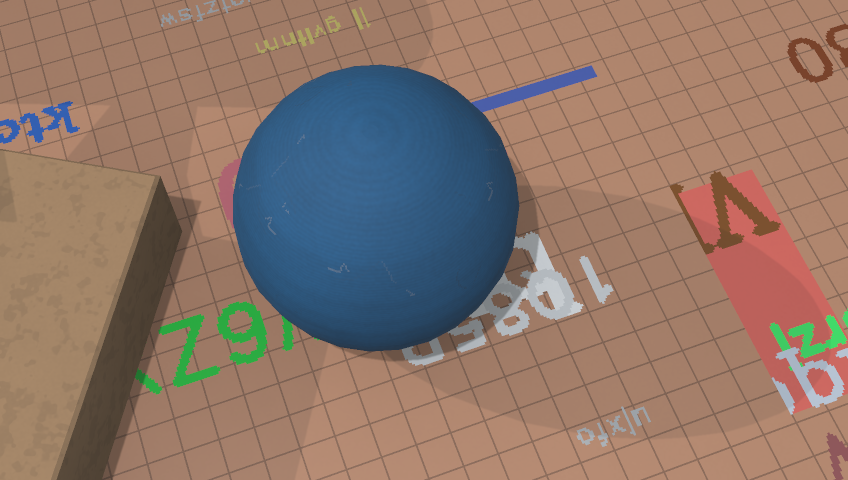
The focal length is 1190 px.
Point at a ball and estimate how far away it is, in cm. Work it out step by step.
Position in the image: (375, 208)
Edge pixels: (270, 113), (481, 303)
Apparent size = sqrt((481 - 270)**2 + (303 - 113)**2) = 284 px
True size ~ 5.8 cm
Distance from the camera = focal length * true size / apparent size = 1190 * 5.8 / 284 = 24.3 cm
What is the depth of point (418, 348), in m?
0.27
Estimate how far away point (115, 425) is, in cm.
25.9
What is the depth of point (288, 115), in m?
0.24
